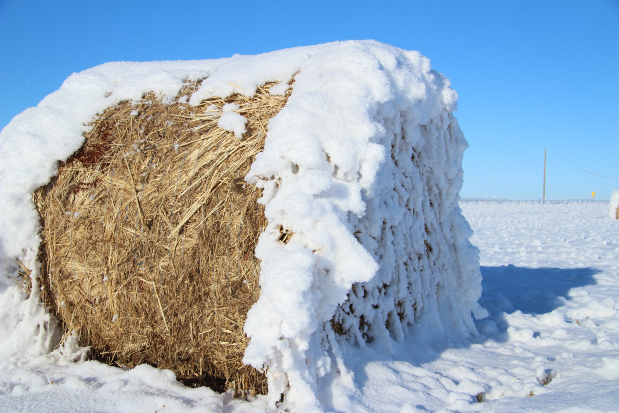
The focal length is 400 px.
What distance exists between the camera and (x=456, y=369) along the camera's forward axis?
7.64 feet

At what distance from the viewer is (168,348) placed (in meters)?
2.35

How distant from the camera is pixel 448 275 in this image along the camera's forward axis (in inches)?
124

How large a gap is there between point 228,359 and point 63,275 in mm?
1234

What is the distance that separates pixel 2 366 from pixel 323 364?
1983mm

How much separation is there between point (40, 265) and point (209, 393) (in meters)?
1.46

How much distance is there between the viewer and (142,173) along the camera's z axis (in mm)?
2404

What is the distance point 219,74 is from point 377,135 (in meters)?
1.15

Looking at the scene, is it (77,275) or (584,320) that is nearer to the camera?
(77,275)

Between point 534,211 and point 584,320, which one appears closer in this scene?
point 584,320

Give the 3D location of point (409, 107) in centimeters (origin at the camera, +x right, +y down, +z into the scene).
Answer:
(67, -67, 269)

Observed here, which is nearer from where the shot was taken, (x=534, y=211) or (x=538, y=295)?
(x=538, y=295)

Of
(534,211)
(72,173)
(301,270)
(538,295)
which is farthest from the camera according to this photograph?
(534,211)

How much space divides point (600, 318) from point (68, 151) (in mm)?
4325

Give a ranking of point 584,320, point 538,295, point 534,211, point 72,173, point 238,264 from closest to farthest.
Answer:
point 238,264
point 72,173
point 584,320
point 538,295
point 534,211

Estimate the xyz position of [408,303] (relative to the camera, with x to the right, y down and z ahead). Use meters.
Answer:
(0.67, 0.66, 2.73)

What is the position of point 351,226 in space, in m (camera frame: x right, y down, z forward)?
(0.22, 0.11, 2.09)

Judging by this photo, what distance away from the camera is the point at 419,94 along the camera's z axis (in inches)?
104

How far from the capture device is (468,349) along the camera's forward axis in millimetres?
2744

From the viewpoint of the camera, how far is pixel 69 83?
301 centimetres

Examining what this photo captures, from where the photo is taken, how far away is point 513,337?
9.91 ft

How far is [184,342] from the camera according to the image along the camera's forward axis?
7.59 feet

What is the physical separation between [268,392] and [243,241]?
817mm
